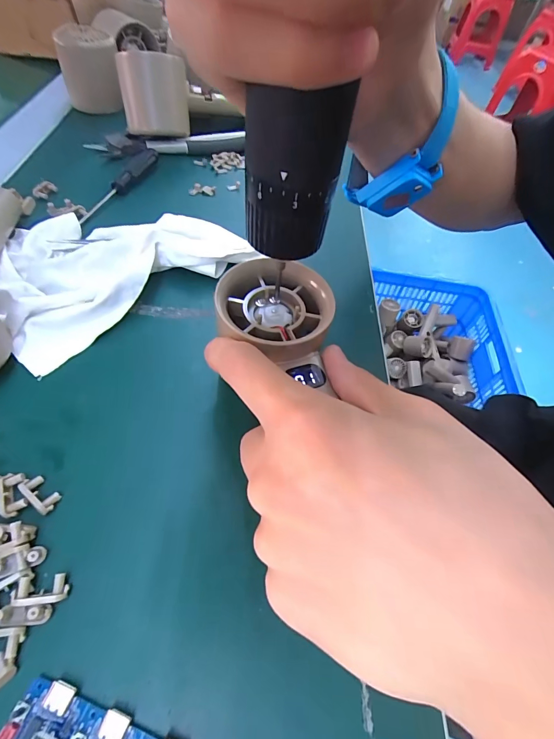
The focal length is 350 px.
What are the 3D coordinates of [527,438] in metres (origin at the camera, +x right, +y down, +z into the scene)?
(0.216, 0.060, 0.305)

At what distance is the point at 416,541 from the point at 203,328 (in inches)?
6.89

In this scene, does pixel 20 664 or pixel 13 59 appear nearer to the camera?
pixel 20 664

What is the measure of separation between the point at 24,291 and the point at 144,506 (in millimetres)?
150

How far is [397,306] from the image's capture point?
0.937 meters

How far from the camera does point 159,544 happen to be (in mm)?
163

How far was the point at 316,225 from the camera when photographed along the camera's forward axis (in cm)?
13.6

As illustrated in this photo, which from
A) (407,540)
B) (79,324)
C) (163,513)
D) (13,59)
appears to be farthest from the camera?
(13,59)

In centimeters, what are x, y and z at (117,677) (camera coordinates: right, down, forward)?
(-6.0, 11.5, 13.2)

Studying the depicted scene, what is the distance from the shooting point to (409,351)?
3.101 ft

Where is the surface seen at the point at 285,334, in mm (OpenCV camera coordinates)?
(4, -17, 170)

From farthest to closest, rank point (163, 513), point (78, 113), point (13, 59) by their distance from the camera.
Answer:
point (13, 59) → point (78, 113) → point (163, 513)

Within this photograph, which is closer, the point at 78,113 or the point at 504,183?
the point at 504,183

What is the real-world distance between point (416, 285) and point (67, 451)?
36.60 inches

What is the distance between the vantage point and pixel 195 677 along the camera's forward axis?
0.449ft

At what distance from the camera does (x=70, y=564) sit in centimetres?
15.0

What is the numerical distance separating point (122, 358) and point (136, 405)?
0.033 metres

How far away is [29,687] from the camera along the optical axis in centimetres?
12.5

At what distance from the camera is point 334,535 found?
97 mm

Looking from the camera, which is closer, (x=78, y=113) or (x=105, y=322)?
(x=105, y=322)

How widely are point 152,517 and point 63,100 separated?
0.428 m

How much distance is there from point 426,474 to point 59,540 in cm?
15.4

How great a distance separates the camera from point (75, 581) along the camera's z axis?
0.485 ft
